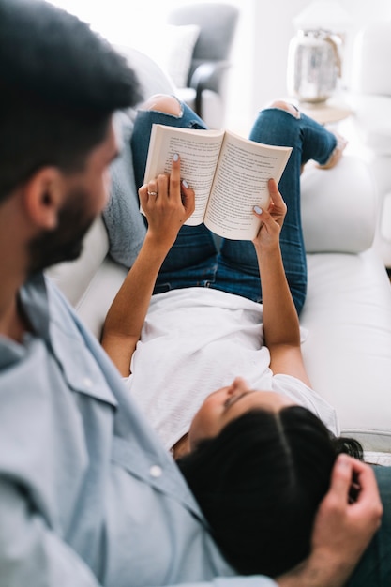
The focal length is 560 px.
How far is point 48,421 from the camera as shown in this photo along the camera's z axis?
0.62 metres

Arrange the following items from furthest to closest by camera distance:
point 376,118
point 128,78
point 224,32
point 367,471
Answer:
point 224,32
point 376,118
point 367,471
point 128,78

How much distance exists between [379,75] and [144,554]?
8.63ft

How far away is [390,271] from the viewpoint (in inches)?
96.0

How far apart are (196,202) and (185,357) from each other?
1.07 ft

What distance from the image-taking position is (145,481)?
726 mm

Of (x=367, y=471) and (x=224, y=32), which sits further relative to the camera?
(x=224, y=32)

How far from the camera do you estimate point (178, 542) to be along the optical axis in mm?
692

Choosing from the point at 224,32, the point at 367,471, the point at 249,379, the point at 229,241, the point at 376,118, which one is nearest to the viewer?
the point at 367,471

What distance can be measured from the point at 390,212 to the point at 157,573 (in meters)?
1.96

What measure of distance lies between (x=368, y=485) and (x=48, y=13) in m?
0.66

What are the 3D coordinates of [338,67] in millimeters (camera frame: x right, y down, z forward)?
(681, -1074, 2664)

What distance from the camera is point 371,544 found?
780mm

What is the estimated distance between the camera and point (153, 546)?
0.67 m

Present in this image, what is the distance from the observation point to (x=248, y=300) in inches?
52.2

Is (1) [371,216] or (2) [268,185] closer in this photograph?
(2) [268,185]

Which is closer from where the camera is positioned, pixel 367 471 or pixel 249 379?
pixel 367 471

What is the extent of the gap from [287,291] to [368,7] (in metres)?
3.21

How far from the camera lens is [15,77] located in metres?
0.48

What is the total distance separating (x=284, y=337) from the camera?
119 cm

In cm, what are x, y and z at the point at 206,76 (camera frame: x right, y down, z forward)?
(6, -124, 322)

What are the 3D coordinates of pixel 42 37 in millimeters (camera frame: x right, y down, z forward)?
(-133, -222, 488)

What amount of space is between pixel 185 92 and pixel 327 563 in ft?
10.0
